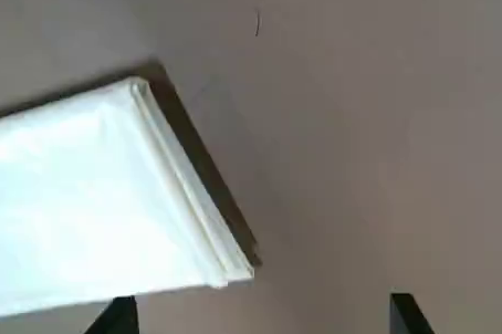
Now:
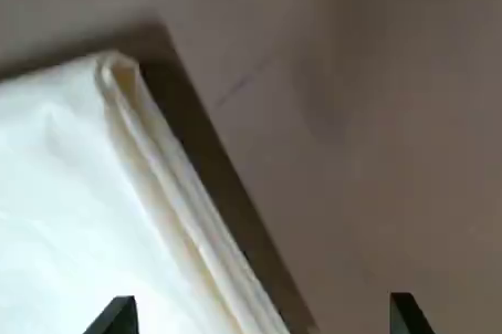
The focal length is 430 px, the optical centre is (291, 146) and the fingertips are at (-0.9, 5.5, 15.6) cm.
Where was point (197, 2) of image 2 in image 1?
[176, 49]
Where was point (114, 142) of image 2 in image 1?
[141, 131]
